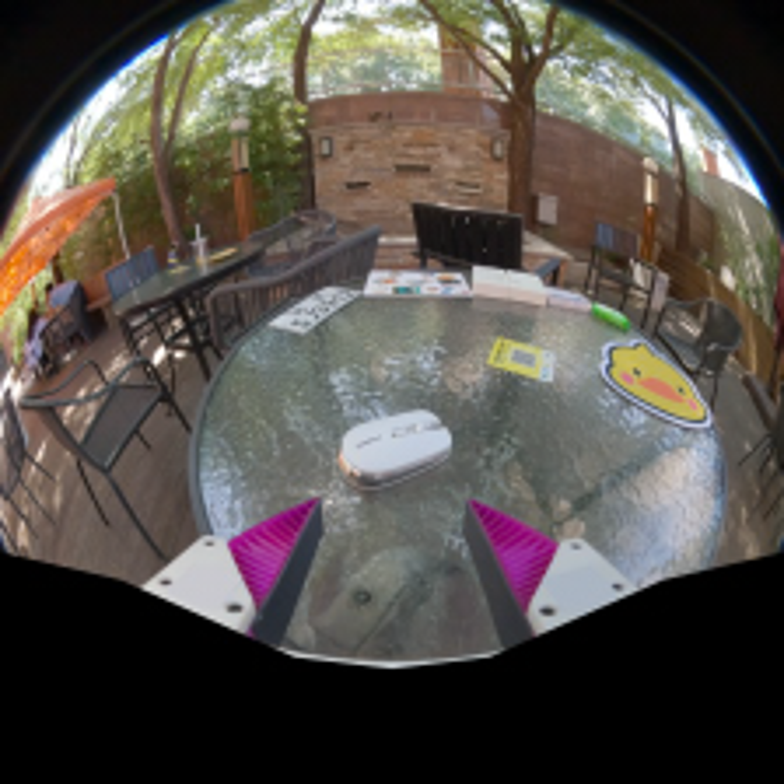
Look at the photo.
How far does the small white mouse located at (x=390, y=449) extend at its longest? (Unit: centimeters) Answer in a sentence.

Tip to tip, the small white mouse located at (x=390, y=449) measures about 9.4 centimeters.

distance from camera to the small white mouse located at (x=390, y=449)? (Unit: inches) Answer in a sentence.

From the viewpoint of this photo, the small white mouse located at (x=390, y=449) is 9.5 inches away.

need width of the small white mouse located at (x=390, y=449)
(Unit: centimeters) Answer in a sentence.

The breadth of the small white mouse located at (x=390, y=449) is about 5.5 centimeters.

